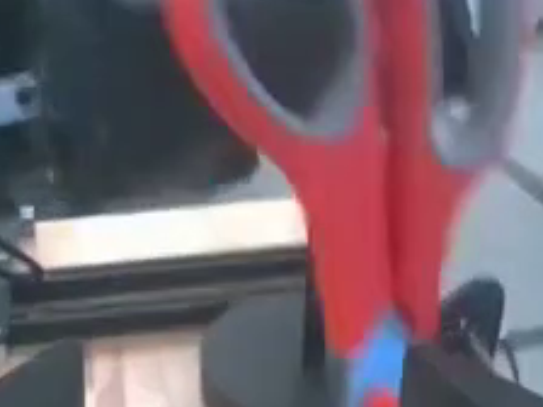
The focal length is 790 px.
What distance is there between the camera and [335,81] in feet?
0.505

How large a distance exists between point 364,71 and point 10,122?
9.5 centimetres

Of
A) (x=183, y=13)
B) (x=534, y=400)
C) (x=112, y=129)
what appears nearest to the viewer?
(x=534, y=400)

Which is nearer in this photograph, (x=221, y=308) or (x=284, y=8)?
(x=284, y=8)

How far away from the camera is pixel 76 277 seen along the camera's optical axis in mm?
611

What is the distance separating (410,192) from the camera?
6.35 inches

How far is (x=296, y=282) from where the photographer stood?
0.634 m

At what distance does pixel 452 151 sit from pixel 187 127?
65 millimetres

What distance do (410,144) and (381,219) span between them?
1.6 cm

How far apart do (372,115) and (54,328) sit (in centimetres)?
46.3

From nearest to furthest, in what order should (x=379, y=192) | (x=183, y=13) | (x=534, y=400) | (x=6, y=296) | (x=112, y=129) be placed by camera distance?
(x=534, y=400) < (x=183, y=13) < (x=379, y=192) < (x=112, y=129) < (x=6, y=296)

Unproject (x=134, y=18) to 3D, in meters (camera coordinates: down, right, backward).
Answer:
(-0.044, -0.033, -0.189)

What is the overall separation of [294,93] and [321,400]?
0.364 m

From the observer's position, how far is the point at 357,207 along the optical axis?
0.156m

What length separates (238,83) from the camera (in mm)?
142

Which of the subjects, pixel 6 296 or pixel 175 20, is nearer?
pixel 175 20

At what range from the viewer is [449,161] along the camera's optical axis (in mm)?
166

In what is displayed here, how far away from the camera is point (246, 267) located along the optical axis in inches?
25.23

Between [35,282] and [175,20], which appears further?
[35,282]

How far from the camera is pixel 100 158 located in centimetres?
19.4

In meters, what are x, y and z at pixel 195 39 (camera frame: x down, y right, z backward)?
(-0.028, -0.014, -0.139)

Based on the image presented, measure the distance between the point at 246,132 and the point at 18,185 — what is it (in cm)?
7.8

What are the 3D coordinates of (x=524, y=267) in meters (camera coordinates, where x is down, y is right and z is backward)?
(0.189, 0.715, -2.343)
